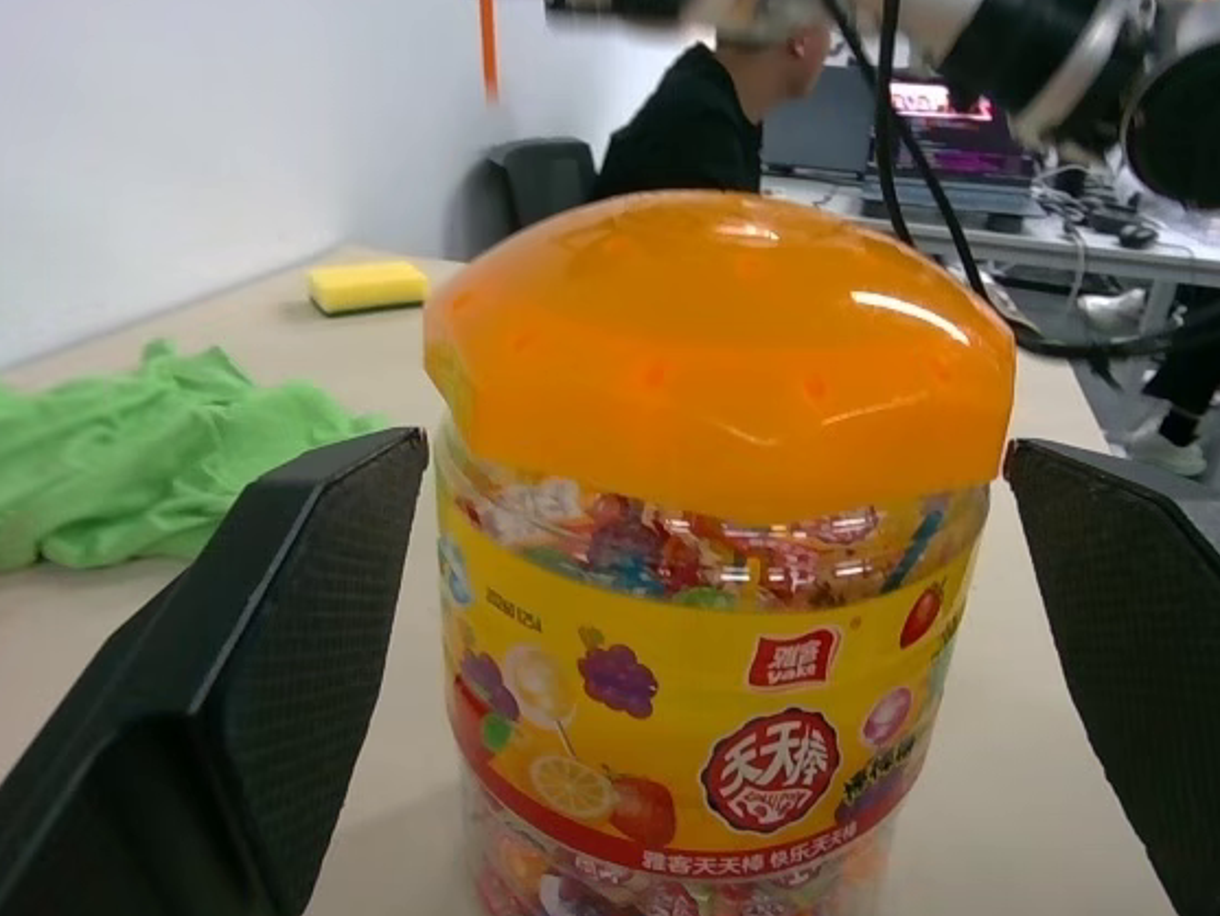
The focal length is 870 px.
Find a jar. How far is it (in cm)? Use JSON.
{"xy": [717, 540], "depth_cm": 15.8}
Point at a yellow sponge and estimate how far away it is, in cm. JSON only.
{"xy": [369, 283], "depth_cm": 77.0}
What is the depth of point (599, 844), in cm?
19.2
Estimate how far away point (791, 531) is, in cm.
15.8
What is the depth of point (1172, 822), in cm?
7.0
